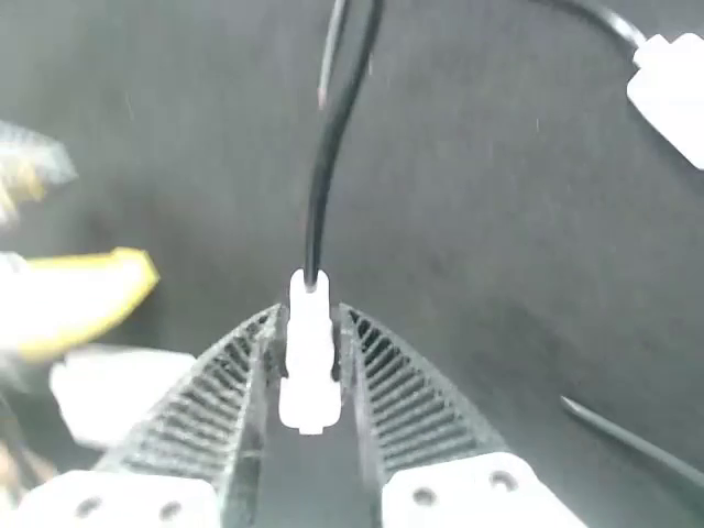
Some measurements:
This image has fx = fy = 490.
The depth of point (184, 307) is 230 millimeters.
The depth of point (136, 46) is 243 millimeters.
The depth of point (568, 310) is 221 millimeters.
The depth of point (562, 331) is 220 millimeters.
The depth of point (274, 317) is 128 millimeters.
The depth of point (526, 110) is 232 millimeters.
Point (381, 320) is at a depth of 225 millimeters.
